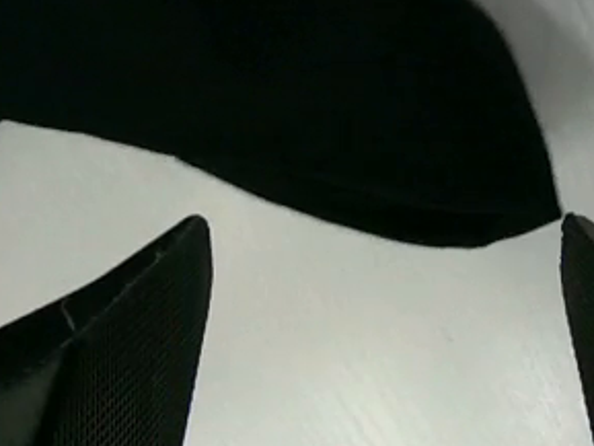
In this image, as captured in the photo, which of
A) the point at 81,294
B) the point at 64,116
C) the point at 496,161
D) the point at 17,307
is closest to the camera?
the point at 81,294

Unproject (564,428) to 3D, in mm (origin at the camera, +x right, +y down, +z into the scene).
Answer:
(93, 71, 280)

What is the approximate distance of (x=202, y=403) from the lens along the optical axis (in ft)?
1.099

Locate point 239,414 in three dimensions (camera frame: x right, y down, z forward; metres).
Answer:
(-0.021, 0.074, 0.332)

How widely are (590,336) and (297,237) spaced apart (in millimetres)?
151

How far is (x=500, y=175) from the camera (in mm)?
206

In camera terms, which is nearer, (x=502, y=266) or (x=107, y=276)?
(x=107, y=276)

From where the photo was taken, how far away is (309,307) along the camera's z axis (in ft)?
0.937

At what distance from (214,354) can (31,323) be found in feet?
0.716

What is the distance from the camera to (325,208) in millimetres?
235

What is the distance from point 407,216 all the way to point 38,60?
0.360 ft

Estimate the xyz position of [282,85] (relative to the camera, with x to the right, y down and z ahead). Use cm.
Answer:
(-0.4, -3.5, 20.6)

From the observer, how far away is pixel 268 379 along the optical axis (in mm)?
314

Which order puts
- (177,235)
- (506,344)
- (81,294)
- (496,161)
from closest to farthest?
(81,294) < (177,235) < (496,161) < (506,344)

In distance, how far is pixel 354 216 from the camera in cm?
23.4

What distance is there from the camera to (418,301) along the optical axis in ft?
0.881

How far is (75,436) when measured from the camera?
0.300ft

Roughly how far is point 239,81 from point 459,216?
0.069 m

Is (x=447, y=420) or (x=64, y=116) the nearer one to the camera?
(x=64, y=116)

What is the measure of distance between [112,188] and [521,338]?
5.77 inches

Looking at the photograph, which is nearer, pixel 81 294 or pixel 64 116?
pixel 81 294

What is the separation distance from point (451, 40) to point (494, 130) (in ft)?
0.086

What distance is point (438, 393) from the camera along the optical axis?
0.951 ft
